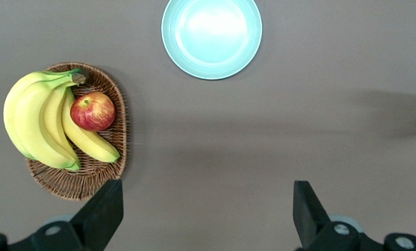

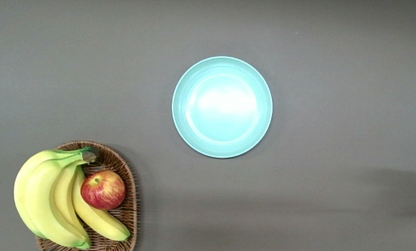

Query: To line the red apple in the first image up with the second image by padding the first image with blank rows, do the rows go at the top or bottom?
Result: top
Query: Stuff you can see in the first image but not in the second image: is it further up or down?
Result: down
